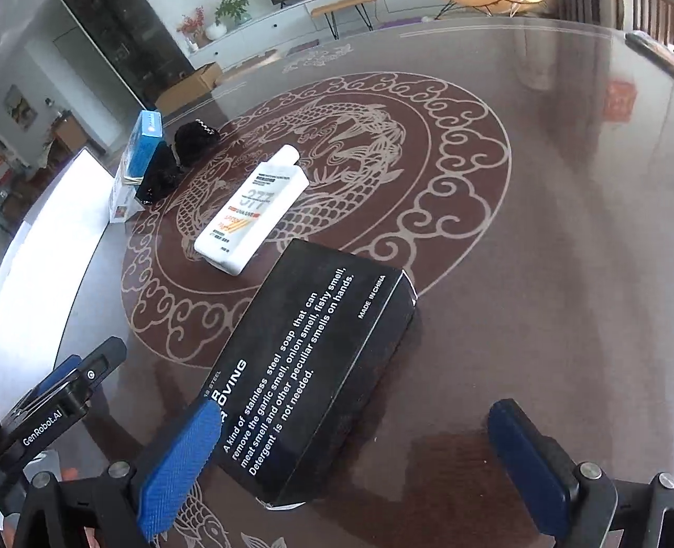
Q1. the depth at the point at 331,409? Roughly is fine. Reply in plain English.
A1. About 11 centimeters from the camera.

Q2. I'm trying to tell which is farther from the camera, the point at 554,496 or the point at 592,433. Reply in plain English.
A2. The point at 592,433 is further.

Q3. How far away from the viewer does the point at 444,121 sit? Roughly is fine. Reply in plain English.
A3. Approximately 23 centimeters.

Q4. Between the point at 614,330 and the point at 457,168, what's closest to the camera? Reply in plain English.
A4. It's the point at 614,330.

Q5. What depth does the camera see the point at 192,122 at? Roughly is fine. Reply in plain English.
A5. 30 centimeters, roughly.

